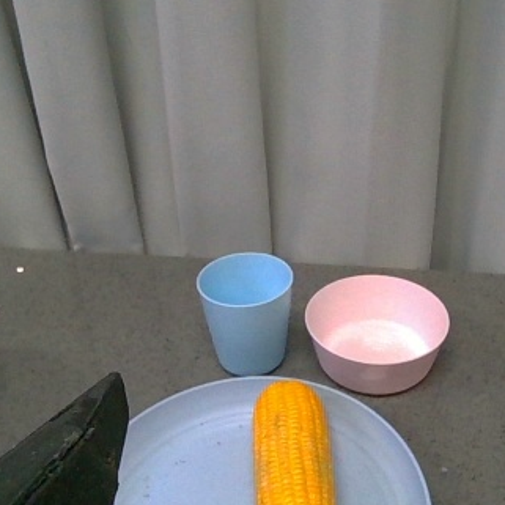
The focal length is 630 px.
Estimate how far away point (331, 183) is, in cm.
63.7
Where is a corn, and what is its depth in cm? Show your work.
Pixel: (296, 499)
Endpoints: (256, 500), (333, 495)
Span in the image = sqrt((333 - 256)^2 + (500 - 495)^2) = 77 px
Real span ≈ 4.6 cm
Depth = focal length * real span / span in the image = 630 * 4.6 / 77 = 37.6 cm
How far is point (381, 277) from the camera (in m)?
0.58
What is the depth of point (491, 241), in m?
0.67
